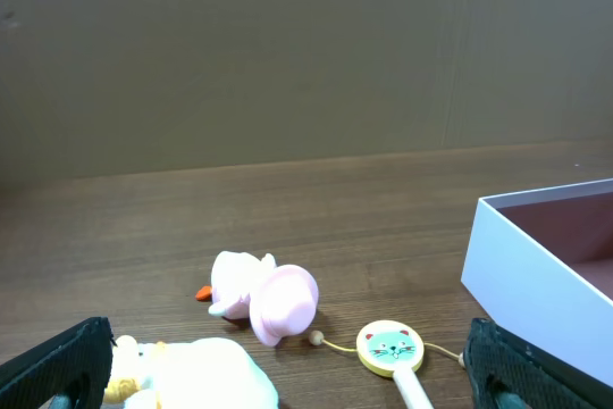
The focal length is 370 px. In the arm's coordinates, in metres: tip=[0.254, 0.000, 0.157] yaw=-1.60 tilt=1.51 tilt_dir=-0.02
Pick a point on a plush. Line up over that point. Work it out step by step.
Plush: pixel (202, 374)
Spot straight below the gripper: below the image
Gap right in the image: about -0.057 m
Gap up in the image: about 0.067 m
Image right, in the arm's axes = (cos(yaw), sin(yaw)) = (cos(-1.60), sin(-1.60)) = (-0.029, -1.000)
Image up, in the arm's axes = (-sin(yaw), cos(yaw)) = (1.000, -0.029)
Move = gap right * image right + gap up * image up = -0.057 * (-0.029, -1.000) + 0.067 * (1.000, -0.029) = (0.069, 0.055) m
Goal = tip + move = (0.254, 0.000) + (0.069, 0.055) = (0.323, 0.055) m
Length of the move = sqrt(0.069^2 + 0.055^2) = 0.088 m
Lined up before the move (within 0.02 m)? 0.088 >= 0.02, so no
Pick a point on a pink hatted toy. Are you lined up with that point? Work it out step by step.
Pink hatted toy: pixel (262, 291)
Spot straight below the gripper: below the image
Gap right in the image: about -0.029 m
Gap up in the image: about 0.145 m
Image right, in the arm's axes = (cos(yaw), sin(yaw)) = (cos(-1.60), sin(-1.60)) = (-0.029, -1.000)
Image up, in the arm's axes = (-sin(yaw), cos(yaw)) = (1.000, -0.029)
Move = gap right * image right + gap up * image up = -0.029 * (-0.029, -1.000) + 0.145 * (1.000, -0.029) = (0.146, 0.025) m
Goal = tip + move = (0.254, 0.000) + (0.146, 0.025) = (0.400, 0.025) m
Length of the move = sqrt(0.146^2 + 0.025^2) = 0.148 m
Lined up (within 0.02 m)? 0.148 >= 0.02, so no
